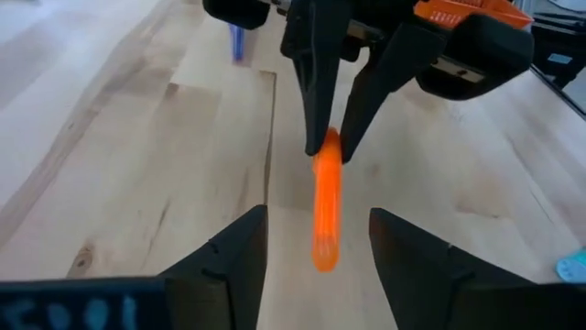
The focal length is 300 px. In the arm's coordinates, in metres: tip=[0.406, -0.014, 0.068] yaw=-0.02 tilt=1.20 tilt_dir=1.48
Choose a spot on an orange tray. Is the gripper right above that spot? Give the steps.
Orange tray: at (436, 14)
Going straight down, the gripper lands at: (319, 229)
Error right in the picture: about 0.180 m
Error up in the picture: about 0.368 m
Picture right, in the arm's axes = (cos(yaw), sin(yaw)) = (cos(-0.02), sin(-0.02)) = (1.000, -0.020)
Picture up, in the arm's axes = (-sin(yaw), cos(yaw)) = (0.020, 1.000)
Move = error right * picture right + error up * picture up = 0.180 * (1.000, -0.020) + 0.368 * (0.020, 1.000) = (0.187, 0.364) m
Goal = tip + move = (0.406, -0.014) + (0.187, 0.364) = (0.593, 0.350) m
Distance to move = sqrt(0.187^2 + 0.364^2) = 0.409 m
Lined up (within 0.02 m)? 0.409 >= 0.02, so no
